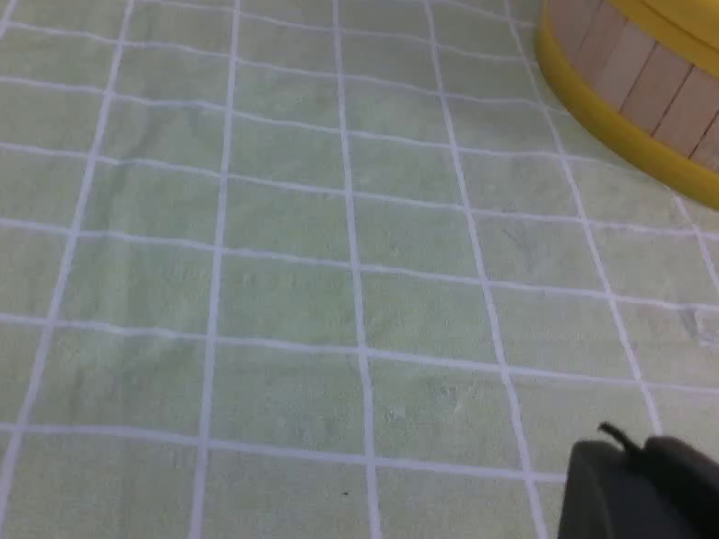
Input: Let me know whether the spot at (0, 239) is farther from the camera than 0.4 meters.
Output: Nope.
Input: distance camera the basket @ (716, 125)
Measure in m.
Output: 0.351 meters.
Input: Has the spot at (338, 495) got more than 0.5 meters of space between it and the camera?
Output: Nope.
